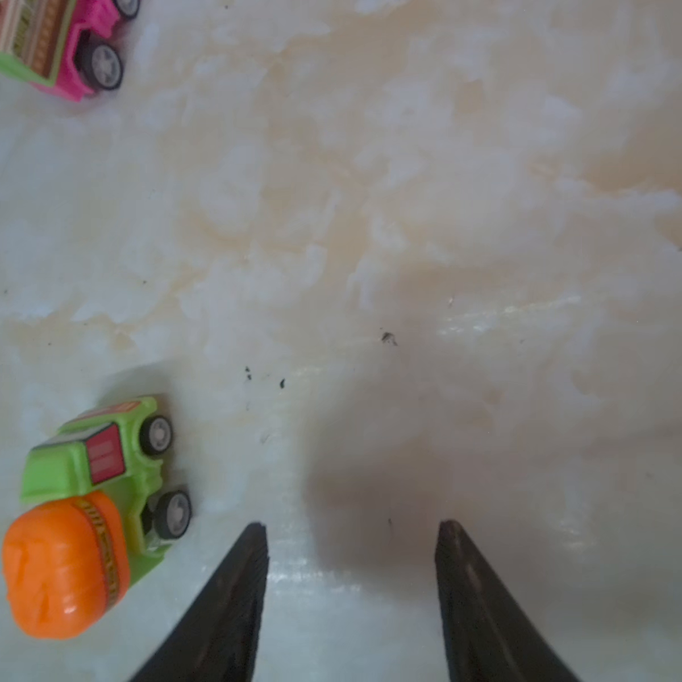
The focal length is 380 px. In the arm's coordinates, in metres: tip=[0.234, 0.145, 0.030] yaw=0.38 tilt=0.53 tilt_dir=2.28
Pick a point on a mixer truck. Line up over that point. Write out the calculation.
Mixer truck: at (96, 513)
Where the gripper would land: (359, 507)
Offset right in the picture ~ -0.067 m
Offset up in the picture ~ 0.004 m
Picture right, in the arm's axes = (cos(yaw), sin(yaw)) = (cos(0.38), sin(0.38)) = (0.929, 0.371)
Picture up, in the arm's axes = (-sin(yaw), cos(yaw)) = (-0.371, 0.929)
Move = offset right * picture right + offset up * picture up = -0.067 * (0.929, 0.371) + 0.004 * (-0.371, 0.929) = (-0.064, -0.021) m
New position = tip + move = (0.234, 0.145) + (-0.064, -0.021) = (0.170, 0.124) m
Length of the move = sqrt((-0.064)**2 + (-0.021)**2) = 0.067 m
Lined up before the move (within 0.02 m)? 0.067 >= 0.02, so no
